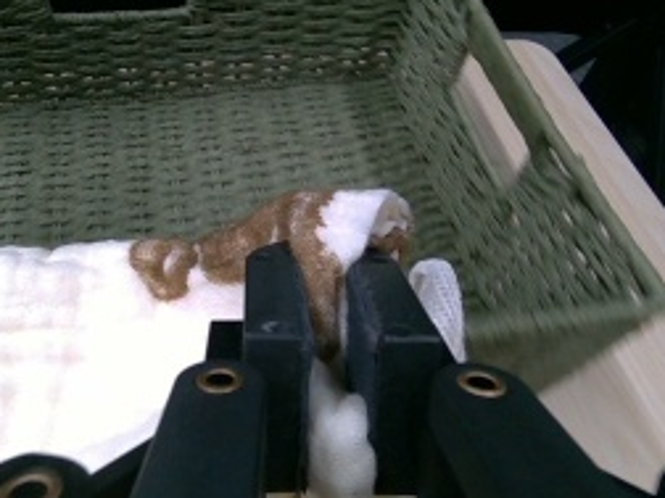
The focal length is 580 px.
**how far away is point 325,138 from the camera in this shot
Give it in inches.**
~15.8 in

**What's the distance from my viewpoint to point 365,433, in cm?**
~7.8 cm

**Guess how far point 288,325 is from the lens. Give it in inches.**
~3.0 in

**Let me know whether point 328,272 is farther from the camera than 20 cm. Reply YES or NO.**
NO

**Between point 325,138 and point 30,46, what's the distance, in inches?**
~7.9 in

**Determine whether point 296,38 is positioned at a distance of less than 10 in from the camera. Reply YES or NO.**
NO

